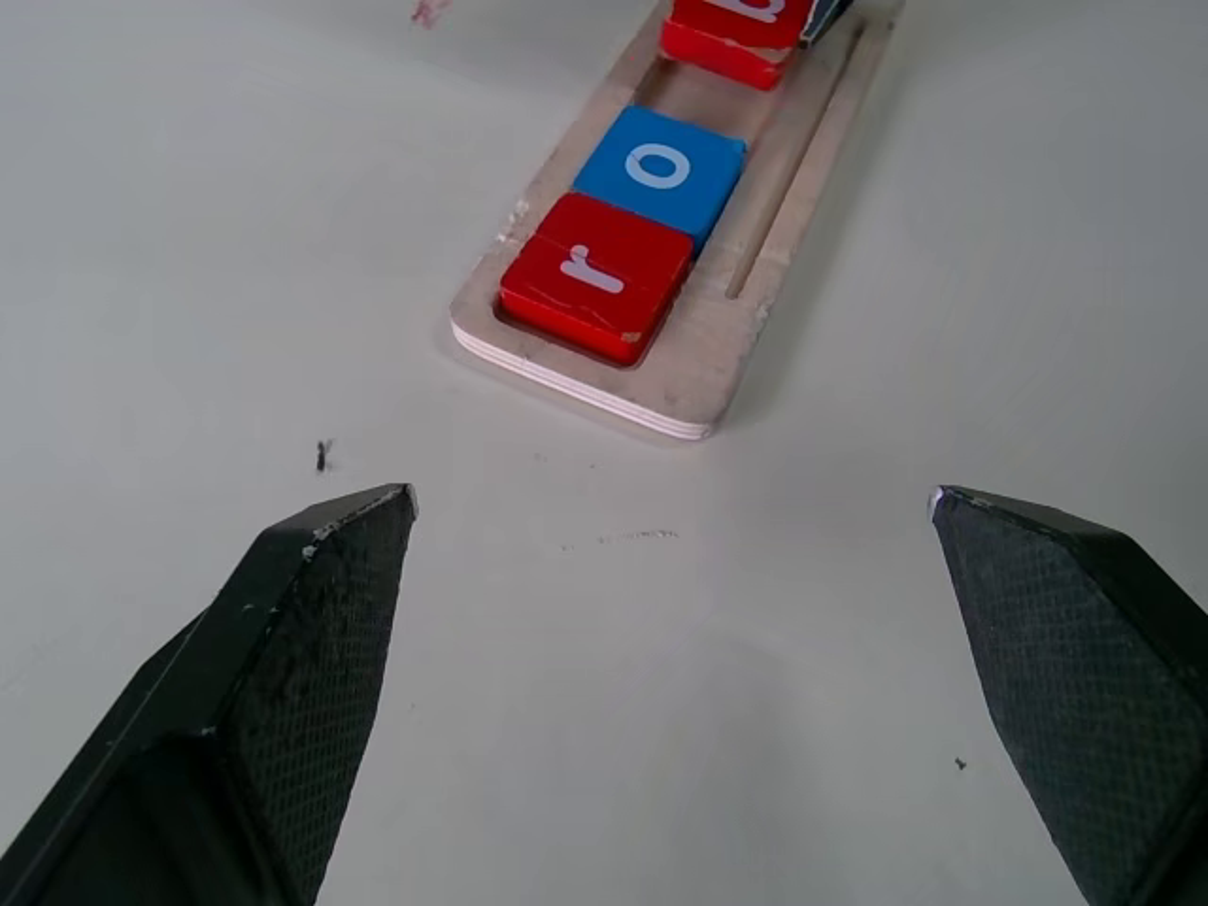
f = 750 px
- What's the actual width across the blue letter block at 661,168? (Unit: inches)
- Somewhere near 1.2 inches.
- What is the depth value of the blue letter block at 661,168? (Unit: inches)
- Its depth is about 6.5 inches.
